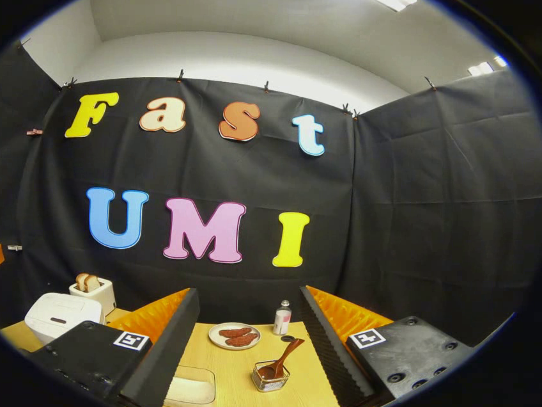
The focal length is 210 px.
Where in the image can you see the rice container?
(189,390)

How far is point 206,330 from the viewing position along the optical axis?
0.648 m

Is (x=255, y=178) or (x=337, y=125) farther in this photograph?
(x=337, y=125)

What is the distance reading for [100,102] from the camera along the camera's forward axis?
690 millimetres

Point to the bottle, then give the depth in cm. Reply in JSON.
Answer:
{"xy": [281, 319], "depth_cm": 66.6}

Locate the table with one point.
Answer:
(234, 392)

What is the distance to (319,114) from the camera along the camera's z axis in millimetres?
1117

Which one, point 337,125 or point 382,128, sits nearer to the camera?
point 382,128

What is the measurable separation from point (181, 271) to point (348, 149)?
117.5cm

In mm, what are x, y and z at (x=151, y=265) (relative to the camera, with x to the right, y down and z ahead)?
(-527, 322, 764)

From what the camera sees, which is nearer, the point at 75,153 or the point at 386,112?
the point at 75,153

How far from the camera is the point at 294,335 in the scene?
2.157ft

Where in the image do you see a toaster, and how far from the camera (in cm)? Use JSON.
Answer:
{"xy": [93, 291], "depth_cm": 48.1}

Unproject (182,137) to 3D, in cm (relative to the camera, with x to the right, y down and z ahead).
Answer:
(-41.3, -35.3, 85.7)

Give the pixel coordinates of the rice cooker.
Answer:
[62,316]

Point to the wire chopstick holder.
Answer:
(268, 377)

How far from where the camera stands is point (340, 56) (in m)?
1.475

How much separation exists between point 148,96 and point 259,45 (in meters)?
1.117

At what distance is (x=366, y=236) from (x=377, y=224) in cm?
9.3

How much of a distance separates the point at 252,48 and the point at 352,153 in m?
1.236

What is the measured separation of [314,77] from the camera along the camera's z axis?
1.408 meters

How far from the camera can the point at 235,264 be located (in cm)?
87.3

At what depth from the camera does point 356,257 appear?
978 mm
